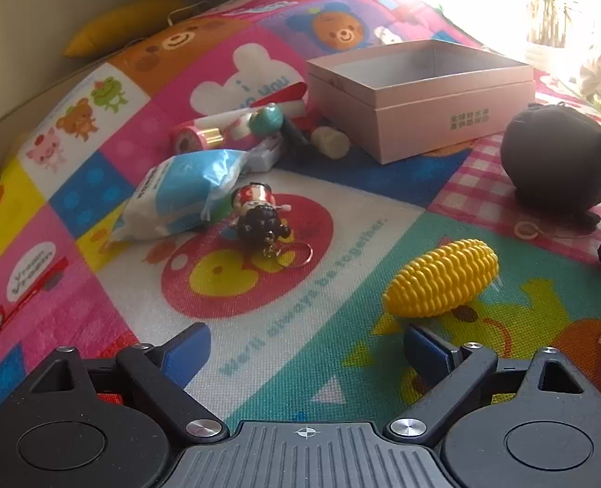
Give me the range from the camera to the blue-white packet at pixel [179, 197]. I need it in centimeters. 25.4 cm.
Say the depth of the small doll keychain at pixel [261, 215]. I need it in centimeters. 22.2 cm.
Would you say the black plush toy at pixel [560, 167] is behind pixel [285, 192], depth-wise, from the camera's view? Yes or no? No.
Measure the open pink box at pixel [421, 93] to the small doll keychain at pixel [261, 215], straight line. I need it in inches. 6.6 in.
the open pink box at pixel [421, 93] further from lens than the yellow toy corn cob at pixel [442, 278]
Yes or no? Yes.
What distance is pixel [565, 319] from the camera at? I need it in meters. 0.137 m.
